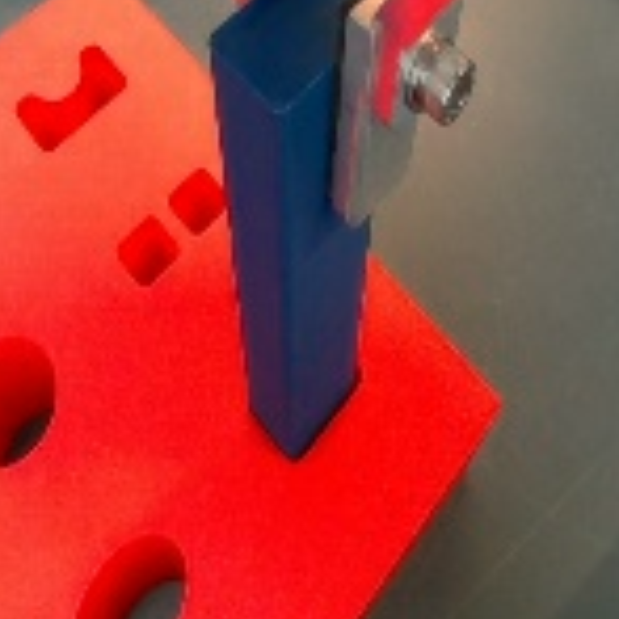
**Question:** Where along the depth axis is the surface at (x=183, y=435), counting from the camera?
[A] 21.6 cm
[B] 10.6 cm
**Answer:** A

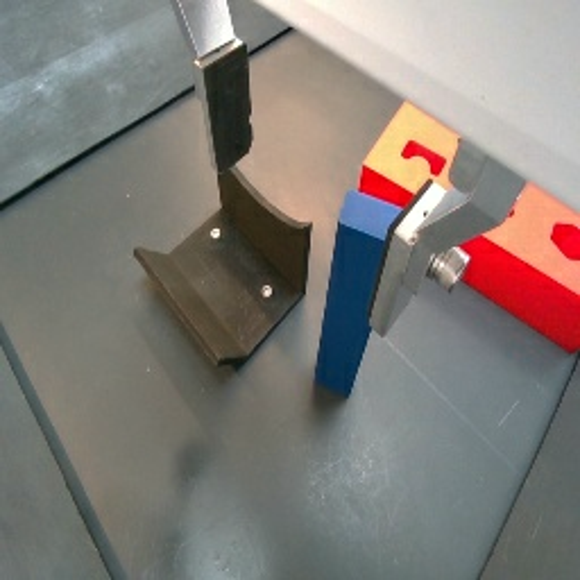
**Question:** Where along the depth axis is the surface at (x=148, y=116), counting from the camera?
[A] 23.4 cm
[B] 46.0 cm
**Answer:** B

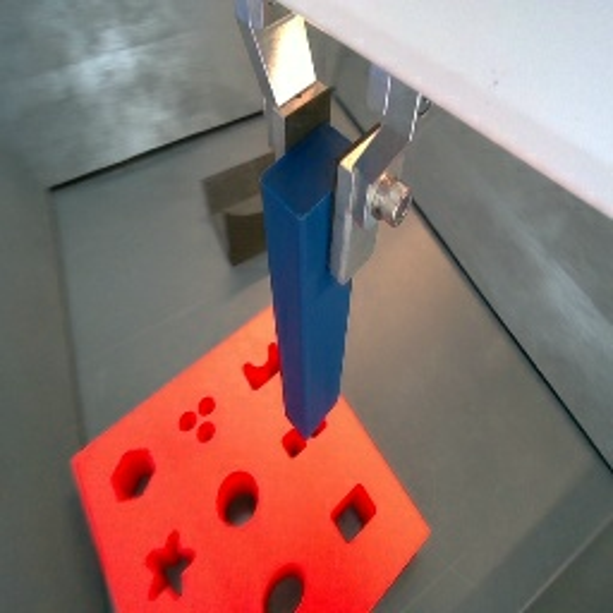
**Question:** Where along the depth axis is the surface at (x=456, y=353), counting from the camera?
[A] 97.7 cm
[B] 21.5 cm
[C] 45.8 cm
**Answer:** C

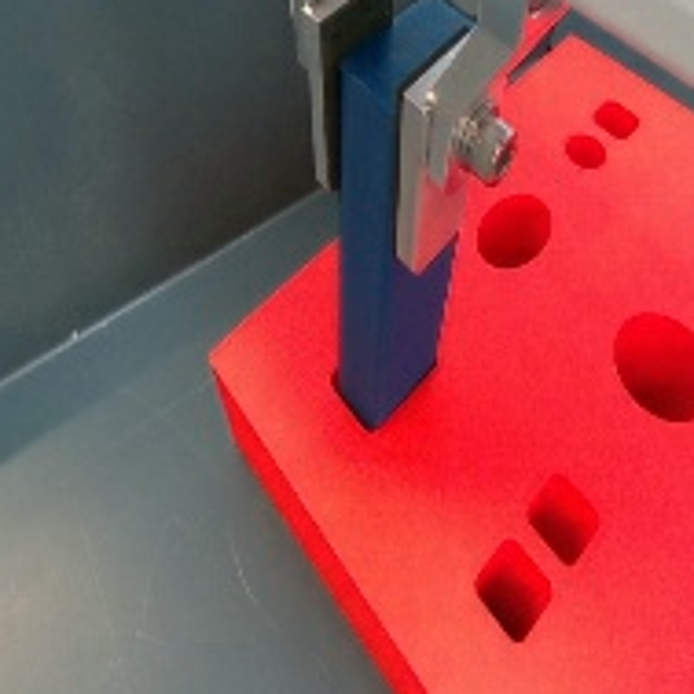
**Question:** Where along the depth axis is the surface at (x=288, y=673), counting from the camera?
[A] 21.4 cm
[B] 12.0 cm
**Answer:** A

